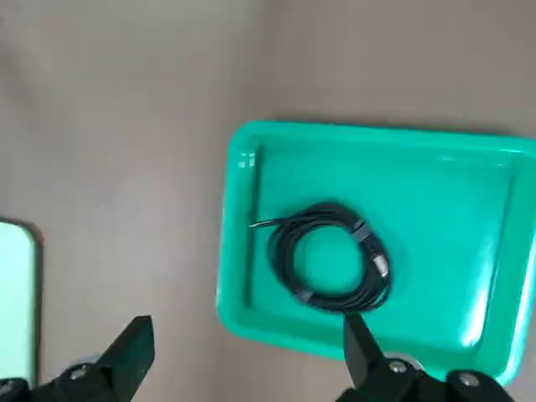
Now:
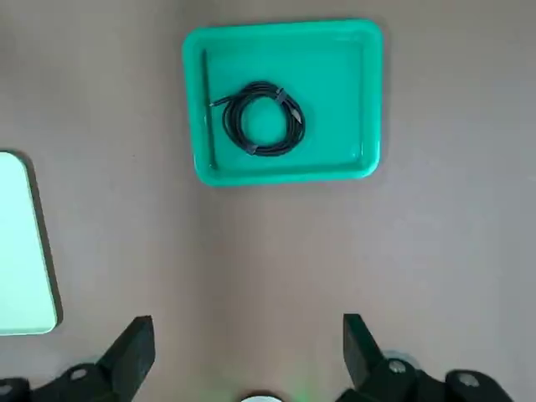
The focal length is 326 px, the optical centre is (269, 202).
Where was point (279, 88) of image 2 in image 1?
[359, 220]
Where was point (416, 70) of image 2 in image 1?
out of view
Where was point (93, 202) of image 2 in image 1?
[94, 306]
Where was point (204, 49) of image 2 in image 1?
[261, 146]
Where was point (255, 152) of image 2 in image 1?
[307, 302]
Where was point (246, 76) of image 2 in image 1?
[315, 192]
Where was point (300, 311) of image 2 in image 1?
out of view
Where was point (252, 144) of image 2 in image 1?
[305, 289]
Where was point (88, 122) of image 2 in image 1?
[106, 211]
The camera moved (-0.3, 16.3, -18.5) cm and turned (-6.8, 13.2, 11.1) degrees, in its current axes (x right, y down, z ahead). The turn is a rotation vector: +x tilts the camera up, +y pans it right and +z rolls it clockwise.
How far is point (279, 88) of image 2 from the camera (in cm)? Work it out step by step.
In image 1: (359, 220)
Lens distortion: small
With the camera's turn undone = (359, 220) rotated by (6.8, -13.2, -11.1) degrees = (280, 171)
Disparity in y = 171 - 88 = 83 px
Pixels from centre = 171 - 202 = -31 px
Depth = (focal length × move down - pixels from centre × move ahead) / disparity = (326 × 16.3 - (-31) × (-18.5)) / 83 = (5313.8 - 573.5) / 83 = 4740.3 / 83 = 57.1 cm
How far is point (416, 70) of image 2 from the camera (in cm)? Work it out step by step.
In image 1: out of view, so can't triangulate
Estimated depth ≈ 56.9 cm
